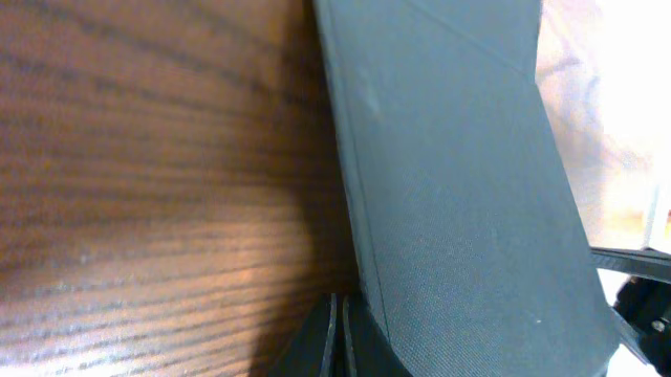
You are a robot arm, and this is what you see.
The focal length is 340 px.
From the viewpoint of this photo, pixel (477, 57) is 0.193 m away.
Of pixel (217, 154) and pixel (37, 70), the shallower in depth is pixel (37, 70).
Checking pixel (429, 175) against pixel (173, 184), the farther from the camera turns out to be pixel (429, 175).
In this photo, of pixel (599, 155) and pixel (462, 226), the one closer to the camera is pixel (462, 226).
